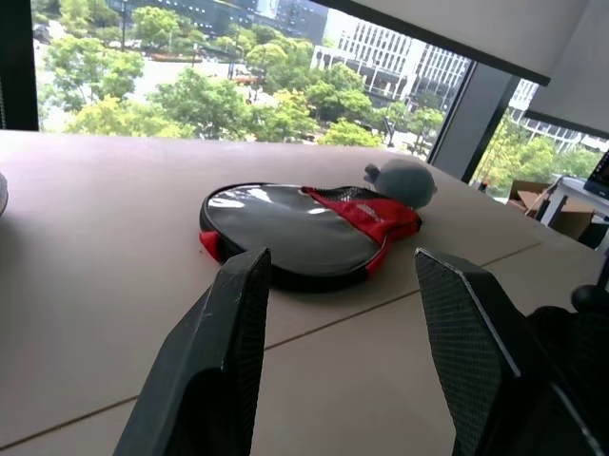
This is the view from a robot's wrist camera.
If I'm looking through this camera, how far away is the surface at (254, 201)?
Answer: The camera sees the surface at (254, 201) at a depth of 44.9 centimeters.
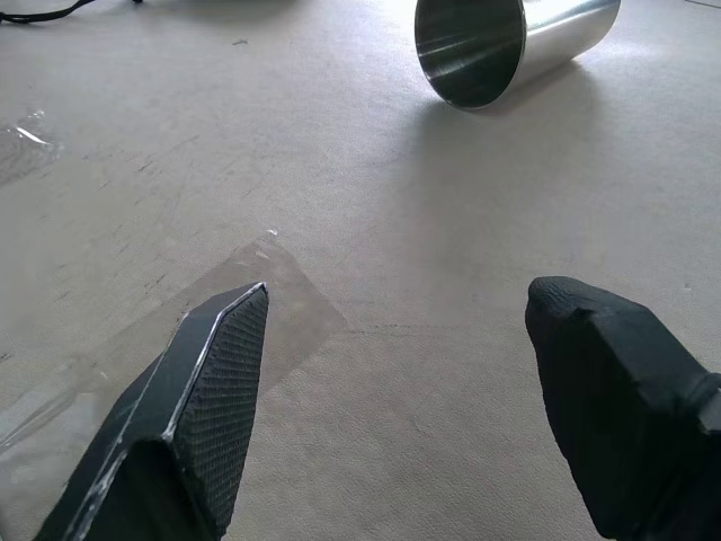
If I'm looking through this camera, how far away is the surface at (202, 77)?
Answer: The camera sees the surface at (202, 77) at a depth of 25.9 centimeters.
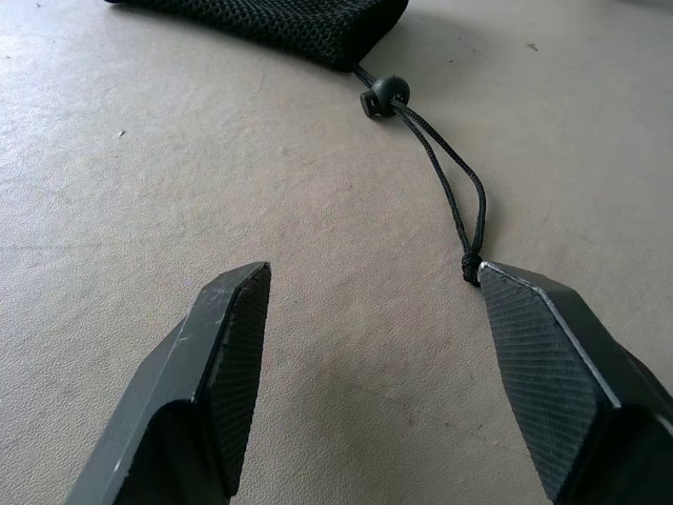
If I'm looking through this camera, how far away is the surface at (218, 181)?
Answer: The camera sees the surface at (218, 181) at a depth of 15.1 centimeters.
